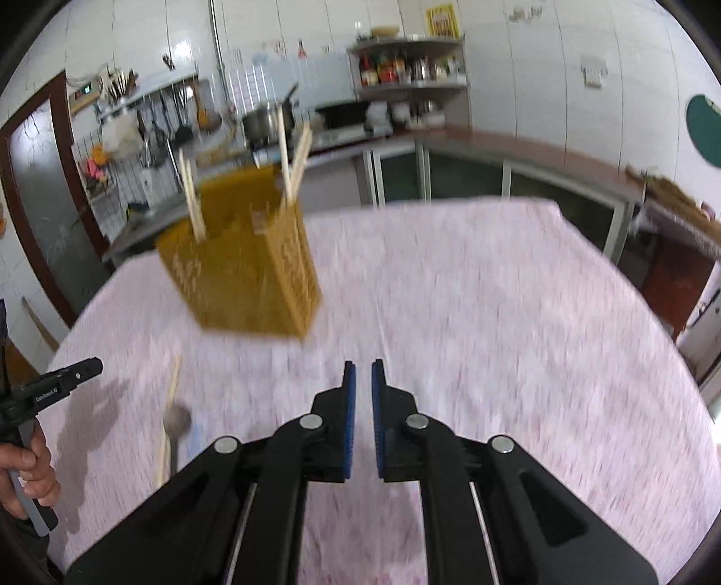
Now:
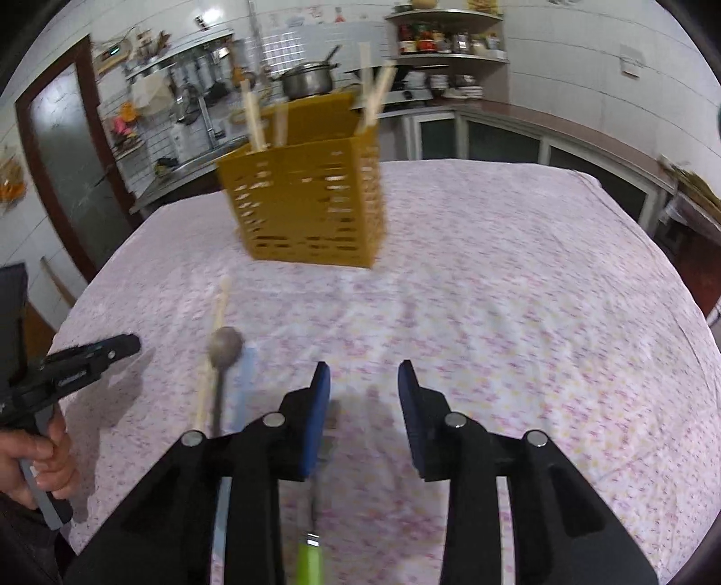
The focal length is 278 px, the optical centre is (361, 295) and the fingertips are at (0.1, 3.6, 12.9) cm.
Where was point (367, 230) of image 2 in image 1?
[294, 307]
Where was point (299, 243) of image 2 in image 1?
[237, 318]
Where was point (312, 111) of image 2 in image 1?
[240, 190]
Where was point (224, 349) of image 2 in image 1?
[176, 423]
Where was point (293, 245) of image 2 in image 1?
[232, 320]
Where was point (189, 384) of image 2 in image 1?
[151, 448]
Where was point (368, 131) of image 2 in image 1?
[288, 213]
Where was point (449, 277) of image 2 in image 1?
[377, 350]
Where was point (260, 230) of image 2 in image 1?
[202, 306]
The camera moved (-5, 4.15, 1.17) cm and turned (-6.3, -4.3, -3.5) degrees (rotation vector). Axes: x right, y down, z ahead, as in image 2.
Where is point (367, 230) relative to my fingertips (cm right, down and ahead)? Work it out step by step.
Same point in image 1: (294, 307)
Lens distortion: small
Corrected for the turn = (294, 307) rotated by (6.3, 4.3, 3.5) degrees = (316, 273)
Parallax in x = 316 − 367 = -51 px
Pixels from centre = 316 − 361 = -45 px
Depth = (focal length × move right − pixels from centre × move ahead) ÷ parallax = (278 × (-5) − (-45) × 1.17) ÷ (-51) = (-1390 − (-52.65)) ÷ (-51) = -1337.35 ÷ (-51) = 26.2 cm
Right of the camera ≈ 0.6 cm
Down from the camera ≈ -6.3 cm
Offset = (right, down, depth) − fingertips = (0.6, -6.3, 26.2) − (0.1, 3.6, 12.9) = (0.5, -9.9, 13.3) cm
If I closed now, would that point be between the fingertips? no
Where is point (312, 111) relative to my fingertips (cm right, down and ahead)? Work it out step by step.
Same point in image 1: (240, 190)
Lens distortion: too large to triangulate
Depth by eye ≈ 24.2 cm
Right of the camera ≈ -5.1 cm
Down from the camera ≈ -19.3 cm
Offset = (right, down, depth) − fingertips = (-5.1, -19.3, 24.2) − (0.1, 3.6, 12.9) = (-5.2, -22.9, 11.3) cm
If I closed now, would that point be between the fingertips? no
